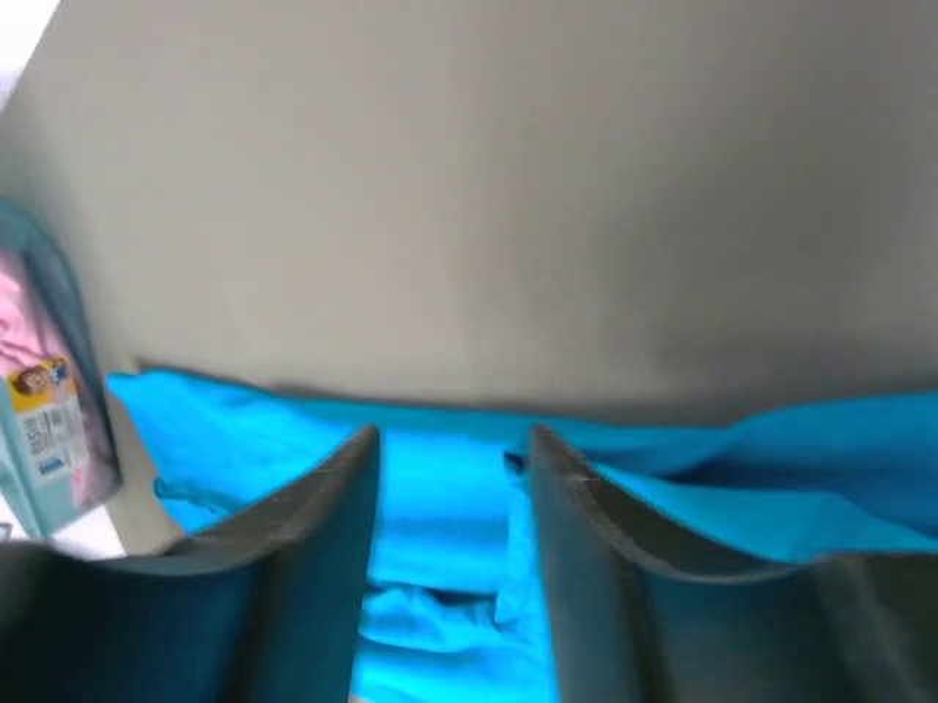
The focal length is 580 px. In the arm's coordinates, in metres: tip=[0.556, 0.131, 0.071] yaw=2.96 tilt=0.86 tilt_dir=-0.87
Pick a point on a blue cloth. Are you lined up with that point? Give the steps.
Blue cloth: pixel (796, 484)
Where the gripper would land if lowered straight down: (548, 384)
Gap right in the picture ~ 0.073 m
Gap up in the picture ~ 0.000 m
Picture right, in the arm's axes = (cos(yaw), sin(yaw)) = (cos(2.96), sin(2.96)) = (-0.984, 0.181)
Picture up, in the arm's axes = (-sin(yaw), cos(yaw)) = (-0.181, -0.984)
Move = gap right * picture right + gap up * picture up = 0.073 * (-0.984, 0.181) + 0.000 * (-0.181, -0.984) = (-0.072, 0.013) m
New position = tip + move = (0.556, 0.131) + (-0.072, 0.013) = (0.484, 0.144) m
Distance to move = sqrt((-0.072)**2 + 0.013**2) = 0.073 m
Lined up (within 0.02 m)? 0.073 >= 0.02, so no
